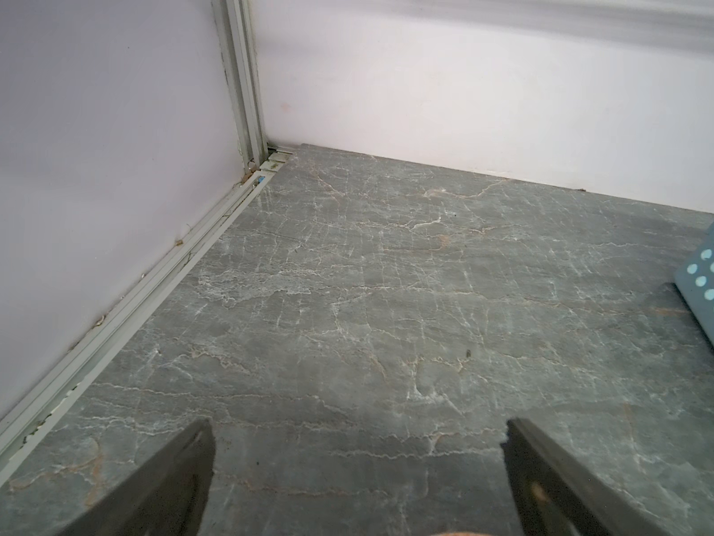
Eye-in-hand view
### Tell me by how much the surface at (570,164) is farther from the camera than the surface at (303,471). Report lengths in millimetres. Digits only.
226

### the depth at the surface at (657,419)? Report lengths in millimetres. Digits only.
198

### What's the camera depth reading for the surface at (419,492)? Report lengths in millimetres. Digits only.
164

### distance camera the surface at (359,375)
Report lengths in millimetres. Digits only.
208

### In this picture, how far from the camera is the surface at (155,161)? Report lengths in millimetres. Digits only.
309

### Estimate, in the real 3D scene, the distance from the surface at (657,419) to the surface at (303,471). Report lengths in millimetres. Digits only.
228

### I'd like to know the distance between the surface at (570,164) and the surface at (155,161). Report lengths in millimetres. Digits only.
496

